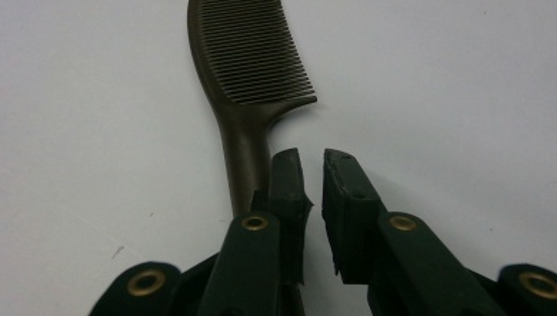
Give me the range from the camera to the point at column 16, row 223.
13.4 cm

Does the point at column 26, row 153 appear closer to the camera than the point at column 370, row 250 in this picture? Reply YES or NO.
NO

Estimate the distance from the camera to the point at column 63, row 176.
14.0 cm

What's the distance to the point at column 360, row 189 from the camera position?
7.6 cm

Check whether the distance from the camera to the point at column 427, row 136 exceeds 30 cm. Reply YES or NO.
NO

